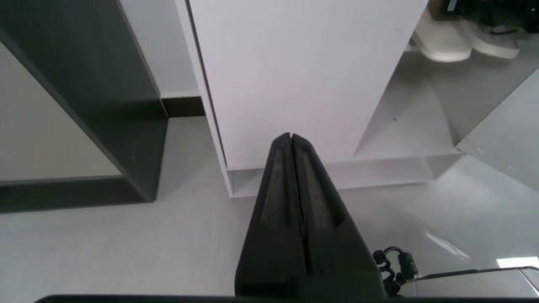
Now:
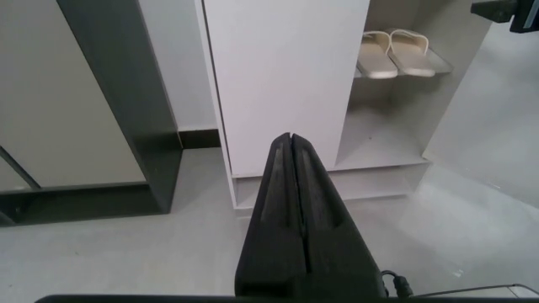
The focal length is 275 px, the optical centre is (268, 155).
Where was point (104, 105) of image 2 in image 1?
[44, 93]
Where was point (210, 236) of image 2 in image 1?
[203, 230]
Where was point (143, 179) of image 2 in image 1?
[117, 173]
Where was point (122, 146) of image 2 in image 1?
[83, 139]
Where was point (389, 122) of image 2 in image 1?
[418, 97]
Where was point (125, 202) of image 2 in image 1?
[103, 187]
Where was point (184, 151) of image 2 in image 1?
[170, 120]
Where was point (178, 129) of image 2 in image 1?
[161, 95]
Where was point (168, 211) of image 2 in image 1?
[154, 198]
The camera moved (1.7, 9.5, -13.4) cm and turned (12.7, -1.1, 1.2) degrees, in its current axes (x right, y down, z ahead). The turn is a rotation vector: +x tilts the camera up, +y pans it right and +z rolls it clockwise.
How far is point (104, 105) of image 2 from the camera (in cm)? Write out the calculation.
Same point in image 1: (44, 93)
Lens distortion: small
With the camera's turn undone = (44, 93) rotated by (-12.7, 1.1, -1.2) degrees = (57, 160)
Disparity in y = 160 - 105 = 55 px
Pixels from centre = 160 - 155 = 5 px
Depth = (focal length * move down - pixels from centre * move ahead) / disparity = (275 * 9.5 - 5 * (-13.4)) / 55 = (2612.5 - (-67)) / 55 = 2679.5 / 55 = 48.7 cm
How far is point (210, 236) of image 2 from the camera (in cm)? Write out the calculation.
Same point in image 1: (203, 230)
Lens distortion: small
With the camera's turn undone = (203, 230) rotated by (-12.7, 1.1, -1.2) degrees = (205, 302)
Disparity in y = 302 - 236 = 66 px
Pixels from centre = 302 - 155 = 147 px
Depth = (focal length * move down - pixels from centre * move ahead) / disparity = (275 * 9.5 - 147 * (-13.4)) / 66 = (2612.5 - (-1969.8)) / 66 = 4582.3 / 66 = 69.4 cm
